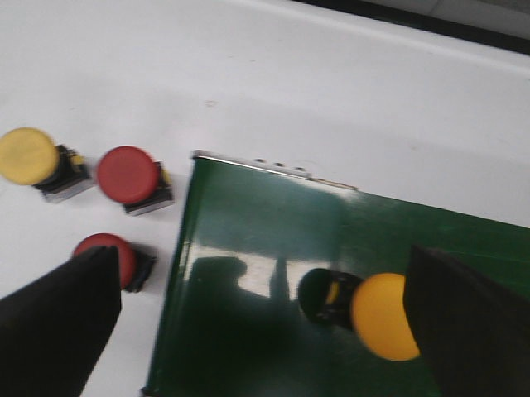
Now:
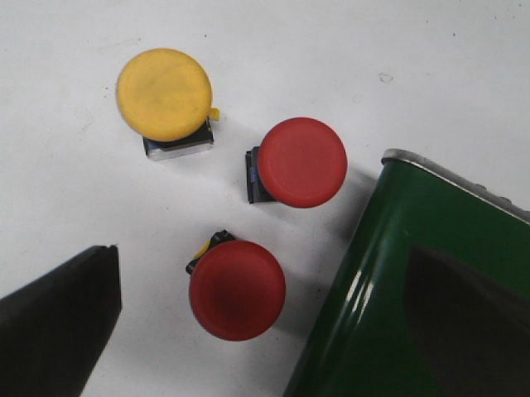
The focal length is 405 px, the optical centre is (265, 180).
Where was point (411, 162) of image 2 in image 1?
[204, 157]
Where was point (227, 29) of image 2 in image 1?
[89, 98]
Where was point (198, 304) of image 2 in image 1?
hidden
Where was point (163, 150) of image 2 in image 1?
[52, 193]
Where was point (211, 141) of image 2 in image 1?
[89, 179]
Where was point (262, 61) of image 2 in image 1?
[120, 114]
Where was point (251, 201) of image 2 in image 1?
[127, 213]
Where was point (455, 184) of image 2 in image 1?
[236, 162]
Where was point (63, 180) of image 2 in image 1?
out of view
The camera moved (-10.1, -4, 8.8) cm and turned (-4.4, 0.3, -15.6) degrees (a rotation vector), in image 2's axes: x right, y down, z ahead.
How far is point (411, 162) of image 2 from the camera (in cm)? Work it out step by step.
In image 1: (204, 157)
Lens distortion: small
Corrected for the turn = (204, 157) rotated by (4.4, -0.3, 15.6) degrees = (214, 110)
Shift in x = 214 − 411 = -197 px
Pixels from centre = 214 − 265 = -51 px
Depth = (focal length × move right − pixels from centre × move ahead) ÷ shift = (405 × (-10.1) − (-51) × 8.8) ÷ (-197) = (-4090.5 − (-448.8)) ÷ (-197) = -3641.7 ÷ (-197) = 18.5 cm
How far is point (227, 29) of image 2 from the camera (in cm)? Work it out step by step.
In image 1: (89, 98)
Lens distortion: small
Corrected for the turn = (89, 98) rotated by (4.4, -0.3, 15.6) degrees = (116, 19)
Shift in x = 116 − 227 = -111 px
Pixels from centre = 116 − 265 = -149 px
Depth = (focal length × move right − pixels from centre × move ahead) ÷ shift = (405 × (-10.1) − (-149) × 8.8) ÷ (-111) = (-4090.5 − (-1311.2)) ÷ (-111) = -2779.3 ÷ (-111) = 25.0 cm
